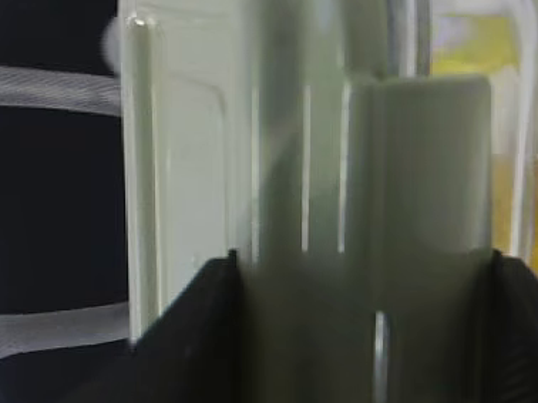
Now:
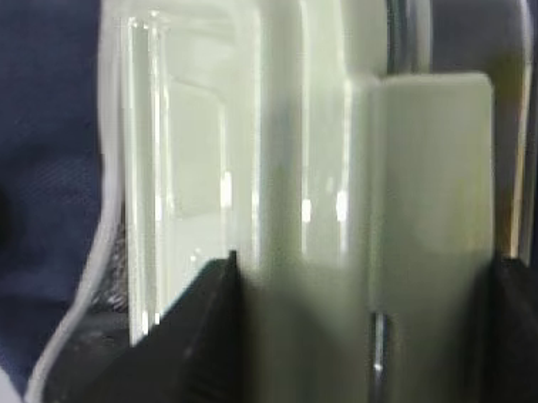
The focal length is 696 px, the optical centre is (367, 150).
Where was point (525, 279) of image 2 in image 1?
on the gripper
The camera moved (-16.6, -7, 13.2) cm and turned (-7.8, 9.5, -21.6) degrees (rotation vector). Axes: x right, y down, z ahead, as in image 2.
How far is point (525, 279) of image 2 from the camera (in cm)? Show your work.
Same point in image 1: it moves with the camera, so can't triangulate
Depth ≈ 10.4 cm
